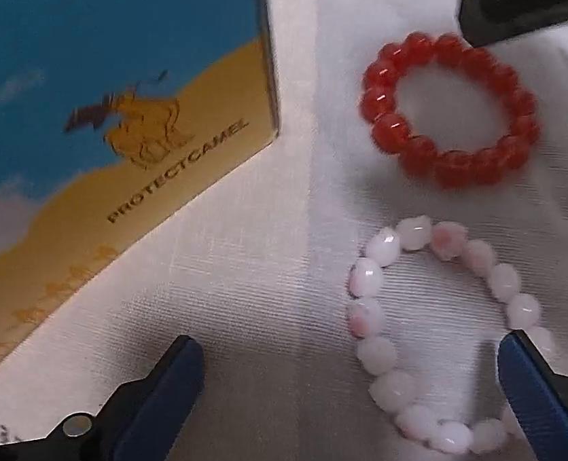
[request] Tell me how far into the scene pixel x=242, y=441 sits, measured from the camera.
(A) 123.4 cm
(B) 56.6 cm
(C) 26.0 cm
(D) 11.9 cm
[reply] (D)
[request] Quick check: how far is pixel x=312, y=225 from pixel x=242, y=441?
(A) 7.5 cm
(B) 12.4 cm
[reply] (A)
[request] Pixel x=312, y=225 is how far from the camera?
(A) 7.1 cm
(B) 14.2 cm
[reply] (B)
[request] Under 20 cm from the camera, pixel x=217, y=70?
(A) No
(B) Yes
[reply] (B)
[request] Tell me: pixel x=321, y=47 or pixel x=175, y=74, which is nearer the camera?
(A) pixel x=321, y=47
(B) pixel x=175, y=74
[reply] (B)
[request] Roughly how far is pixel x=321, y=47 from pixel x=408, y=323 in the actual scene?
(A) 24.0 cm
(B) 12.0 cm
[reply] (B)
